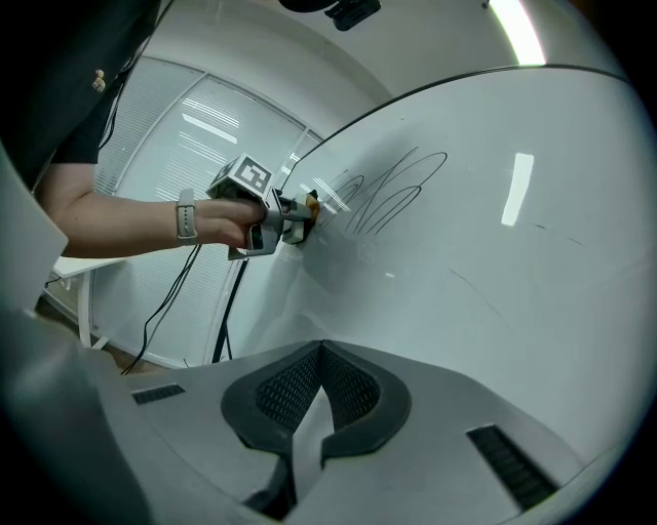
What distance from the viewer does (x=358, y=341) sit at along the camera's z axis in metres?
0.16

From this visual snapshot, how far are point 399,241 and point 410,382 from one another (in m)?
0.15

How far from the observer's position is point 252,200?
0.715ft

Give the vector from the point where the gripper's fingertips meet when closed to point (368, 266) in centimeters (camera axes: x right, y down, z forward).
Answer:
(5.7, -4.6, 8.1)

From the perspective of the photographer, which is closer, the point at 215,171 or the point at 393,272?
the point at 393,272

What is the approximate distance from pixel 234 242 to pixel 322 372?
0.21 metres

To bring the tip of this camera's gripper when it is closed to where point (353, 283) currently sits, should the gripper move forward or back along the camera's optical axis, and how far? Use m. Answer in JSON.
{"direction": "forward", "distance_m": 0.088}

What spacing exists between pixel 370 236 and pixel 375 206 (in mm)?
50

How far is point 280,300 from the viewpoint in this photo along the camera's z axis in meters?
0.32

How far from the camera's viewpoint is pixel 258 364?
66mm

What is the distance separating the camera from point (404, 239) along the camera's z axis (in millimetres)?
162

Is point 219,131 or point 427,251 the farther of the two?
point 219,131

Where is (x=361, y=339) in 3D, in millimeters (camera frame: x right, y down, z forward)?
(38, 87, 156)

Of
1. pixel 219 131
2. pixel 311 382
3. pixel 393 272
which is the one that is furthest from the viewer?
pixel 219 131

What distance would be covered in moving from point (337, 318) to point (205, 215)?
0.739ft

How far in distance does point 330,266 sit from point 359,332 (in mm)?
113

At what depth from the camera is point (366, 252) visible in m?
0.20

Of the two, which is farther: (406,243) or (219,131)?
(219,131)

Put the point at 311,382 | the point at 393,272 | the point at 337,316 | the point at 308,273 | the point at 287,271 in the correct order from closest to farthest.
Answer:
1. the point at 311,382
2. the point at 393,272
3. the point at 337,316
4. the point at 308,273
5. the point at 287,271

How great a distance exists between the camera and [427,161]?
169 millimetres

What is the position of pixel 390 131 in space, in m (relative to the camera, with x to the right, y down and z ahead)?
(0.131, -0.266, 0.252)

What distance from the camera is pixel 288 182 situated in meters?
0.68

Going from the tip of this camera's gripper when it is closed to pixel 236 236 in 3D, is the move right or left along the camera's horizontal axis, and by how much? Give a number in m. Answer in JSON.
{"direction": "left", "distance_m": 0.129}

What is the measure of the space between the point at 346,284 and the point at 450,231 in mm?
136

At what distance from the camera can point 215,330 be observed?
3.271ft

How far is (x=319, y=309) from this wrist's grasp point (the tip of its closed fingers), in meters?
0.12

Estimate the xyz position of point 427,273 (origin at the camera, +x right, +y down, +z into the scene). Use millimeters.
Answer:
(95, 12, 132)
